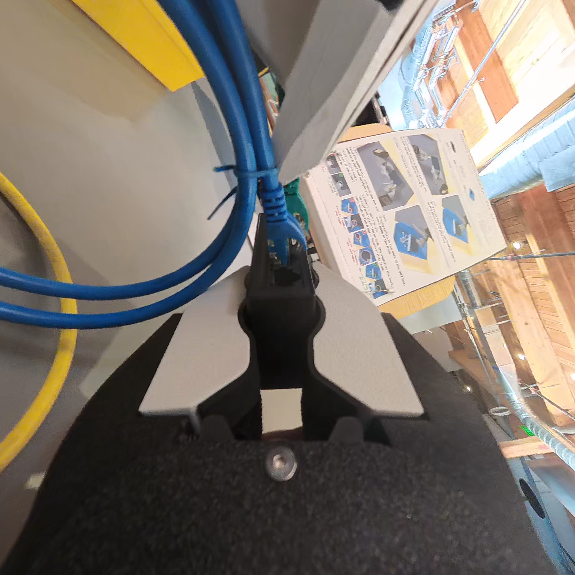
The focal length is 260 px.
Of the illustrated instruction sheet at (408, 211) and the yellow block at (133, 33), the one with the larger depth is the illustrated instruction sheet.
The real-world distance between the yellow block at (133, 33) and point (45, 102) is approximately eighteen centimetres.
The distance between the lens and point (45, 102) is sixteen centimetres.
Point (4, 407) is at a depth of ten centimetres.
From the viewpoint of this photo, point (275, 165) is eight centimetres away.
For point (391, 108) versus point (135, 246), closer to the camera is point (135, 246).
